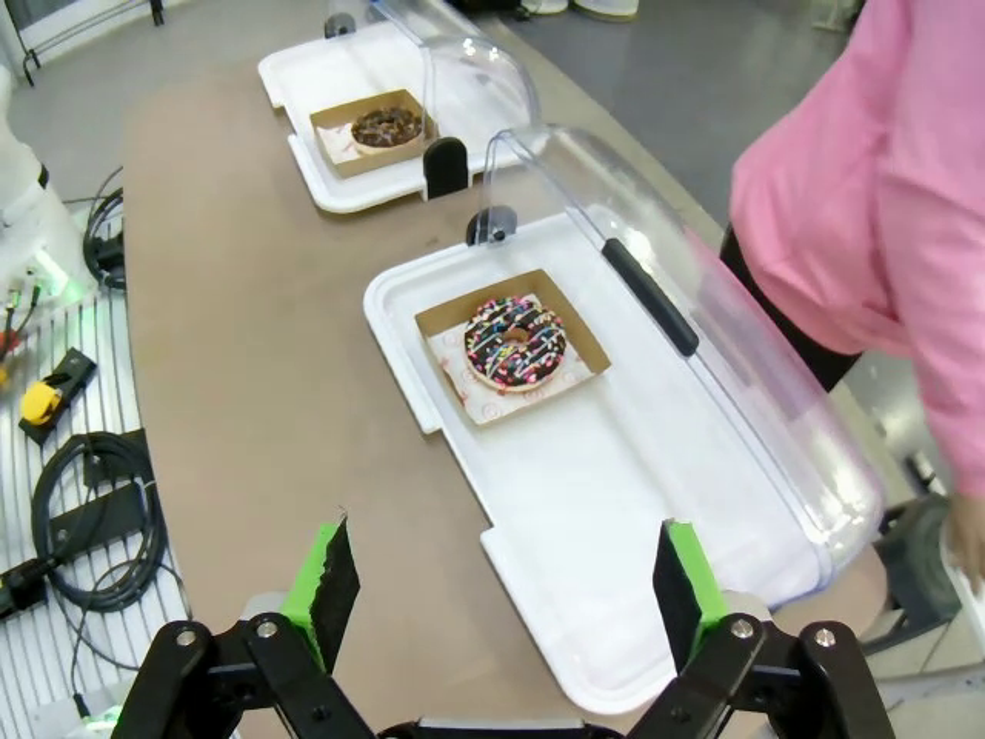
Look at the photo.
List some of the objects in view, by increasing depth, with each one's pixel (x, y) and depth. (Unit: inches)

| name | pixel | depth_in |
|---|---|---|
| clear plastic cover | [731, 387] | 12.4 |
| white plastic tray | [576, 491] | 18.6 |
| sprinkled chocolate donut | [511, 344] | 19.7 |
| brown cardboard box | [588, 359] | 20.1 |
| yellow and black button | [40, 402] | 23.4 |
| brown cardboard box | [356, 163] | 24.7 |
| sprinkled chocolate donut | [385, 127] | 26.2 |
| clear plastic cover | [476, 111] | 28.1 |
| white plastic tray | [305, 79] | 30.0 |

